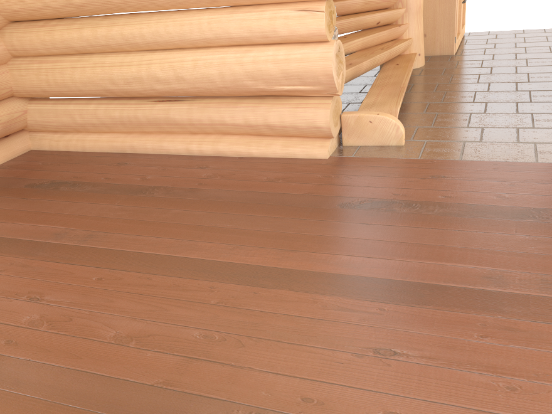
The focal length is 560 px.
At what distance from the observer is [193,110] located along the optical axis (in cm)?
478

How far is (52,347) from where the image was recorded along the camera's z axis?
8.29 feet

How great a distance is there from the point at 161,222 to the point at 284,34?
1.70 meters

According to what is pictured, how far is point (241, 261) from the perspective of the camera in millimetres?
3083

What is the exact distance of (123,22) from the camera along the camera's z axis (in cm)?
467

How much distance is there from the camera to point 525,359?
2.16 meters

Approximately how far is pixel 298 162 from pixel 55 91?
8.01ft

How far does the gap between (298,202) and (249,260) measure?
2.56ft

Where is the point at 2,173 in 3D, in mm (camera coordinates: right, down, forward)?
(-2424, -297, 4937)

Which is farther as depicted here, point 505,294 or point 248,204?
point 248,204

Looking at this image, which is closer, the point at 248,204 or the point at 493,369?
the point at 493,369

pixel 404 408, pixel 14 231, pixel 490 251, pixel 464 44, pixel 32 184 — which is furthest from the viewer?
pixel 464 44

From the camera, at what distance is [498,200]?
346cm

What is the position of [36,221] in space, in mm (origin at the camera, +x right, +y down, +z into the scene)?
(-1666, 103, 3875)

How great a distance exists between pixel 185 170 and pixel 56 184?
42.0 inches

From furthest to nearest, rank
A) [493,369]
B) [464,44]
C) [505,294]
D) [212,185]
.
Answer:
[464,44] → [212,185] → [505,294] → [493,369]

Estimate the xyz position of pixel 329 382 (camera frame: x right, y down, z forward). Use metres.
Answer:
(0.21, 0.68, 2.14)

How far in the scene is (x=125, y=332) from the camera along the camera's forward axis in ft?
8.47

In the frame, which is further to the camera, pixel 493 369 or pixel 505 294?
pixel 505 294

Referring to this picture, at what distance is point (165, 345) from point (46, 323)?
0.68 m

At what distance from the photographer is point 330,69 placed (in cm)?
412

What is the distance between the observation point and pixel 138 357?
7.88 ft

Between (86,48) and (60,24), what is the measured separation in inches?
12.9
